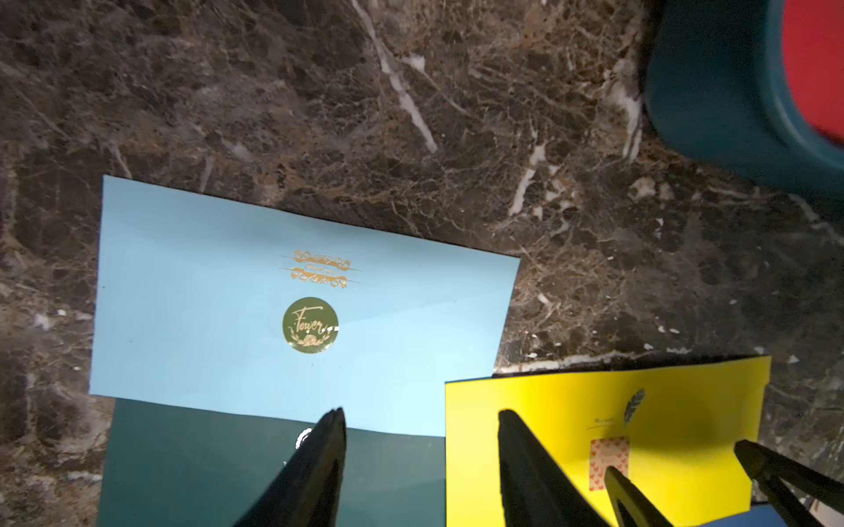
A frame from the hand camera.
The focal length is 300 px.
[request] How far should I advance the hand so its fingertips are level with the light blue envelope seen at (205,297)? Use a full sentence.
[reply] The approach-axis offset between the TCP and the light blue envelope seen at (205,297) is 7.1 cm.
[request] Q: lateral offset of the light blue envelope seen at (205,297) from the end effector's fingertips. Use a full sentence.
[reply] Measured sideways from the fingers, the position of the light blue envelope seen at (205,297) is 11.3 cm to the left.
